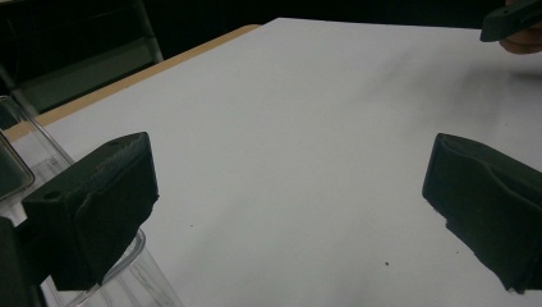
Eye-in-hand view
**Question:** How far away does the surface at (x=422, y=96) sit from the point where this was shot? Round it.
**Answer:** 12 inches

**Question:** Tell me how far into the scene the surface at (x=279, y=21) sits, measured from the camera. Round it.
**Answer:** 25 inches

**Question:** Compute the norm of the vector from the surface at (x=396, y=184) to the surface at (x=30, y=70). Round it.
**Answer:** 79 inches

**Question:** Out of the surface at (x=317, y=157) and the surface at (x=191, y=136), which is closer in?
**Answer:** the surface at (x=317, y=157)

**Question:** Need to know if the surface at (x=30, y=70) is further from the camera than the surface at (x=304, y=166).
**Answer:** yes

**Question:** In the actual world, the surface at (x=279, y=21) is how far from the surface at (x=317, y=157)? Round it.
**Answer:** 19 inches

